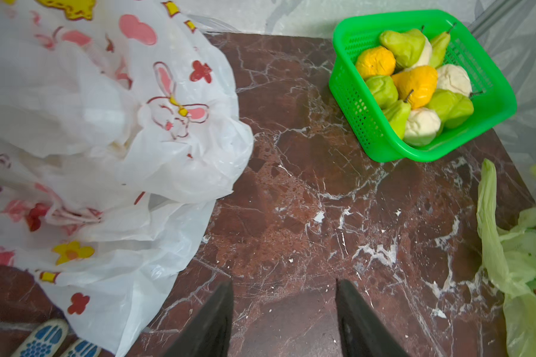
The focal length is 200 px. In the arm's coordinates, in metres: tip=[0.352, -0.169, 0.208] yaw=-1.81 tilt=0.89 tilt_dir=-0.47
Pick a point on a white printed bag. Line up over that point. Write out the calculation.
White printed bag: pixel (108, 123)
Spot straight below the gripper: (245, 273)
Error right in the picture ≈ -0.121 m
Error up in the picture ≈ 0.101 m
Picture right, in the arm's axes = (cos(yaw), sin(yaw)) = (cos(-1.81), sin(-1.81)) = (-0.237, -0.972)
Picture up, in the arm's axes = (-sin(yaw), cos(yaw)) = (0.972, -0.237)
Move = error right × picture right + error up × picture up = -0.121 × (-0.237, -0.972) + 0.101 × (0.972, -0.237) = (0.127, 0.094) m
Target = tip + move = (0.352, -0.169) + (0.127, 0.094) = (0.479, -0.075) m
Distance to move = √(0.127² + 0.094²) = 0.158 m
Already lined up (within 0.02 m)? 0.158 ≥ 0.02, so no
